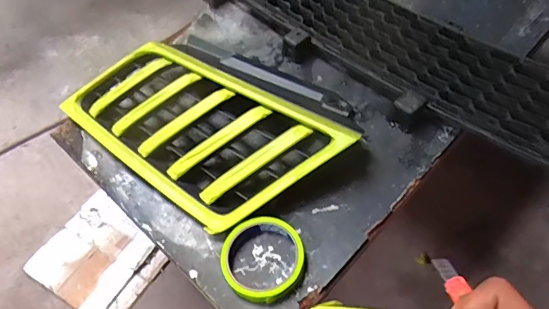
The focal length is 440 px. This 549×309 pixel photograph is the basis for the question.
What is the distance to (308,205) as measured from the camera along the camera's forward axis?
536 millimetres

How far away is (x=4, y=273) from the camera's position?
0.945 meters

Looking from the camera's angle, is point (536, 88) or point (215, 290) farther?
point (536, 88)

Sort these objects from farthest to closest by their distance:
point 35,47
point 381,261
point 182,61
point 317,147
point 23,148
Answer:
point 35,47 → point 23,148 → point 381,261 → point 182,61 → point 317,147

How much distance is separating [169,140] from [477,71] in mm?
438

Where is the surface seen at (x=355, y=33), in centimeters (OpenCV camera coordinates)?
(12.8, -19.1, 68.9)

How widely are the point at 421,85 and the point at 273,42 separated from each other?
0.830ft

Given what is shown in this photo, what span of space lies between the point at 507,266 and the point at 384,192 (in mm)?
403

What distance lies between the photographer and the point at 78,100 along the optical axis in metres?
0.647

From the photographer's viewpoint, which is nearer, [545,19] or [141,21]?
[545,19]

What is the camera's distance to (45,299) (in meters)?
0.895

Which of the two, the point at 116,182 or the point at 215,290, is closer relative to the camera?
the point at 215,290

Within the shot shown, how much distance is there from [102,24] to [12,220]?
74.6 cm

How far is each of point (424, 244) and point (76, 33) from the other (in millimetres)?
1268

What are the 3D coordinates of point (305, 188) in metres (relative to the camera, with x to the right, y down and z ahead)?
(0.038, 0.042, 0.540)

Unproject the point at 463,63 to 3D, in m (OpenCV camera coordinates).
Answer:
(0.269, -0.129, 0.619)

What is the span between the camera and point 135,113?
60.0 cm

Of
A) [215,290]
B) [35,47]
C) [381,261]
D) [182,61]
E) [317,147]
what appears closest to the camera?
[215,290]

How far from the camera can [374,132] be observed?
0.586 m

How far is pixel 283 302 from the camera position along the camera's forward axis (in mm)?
471

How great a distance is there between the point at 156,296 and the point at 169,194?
1.378 feet

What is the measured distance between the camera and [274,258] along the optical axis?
0.502m

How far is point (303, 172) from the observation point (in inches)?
19.97
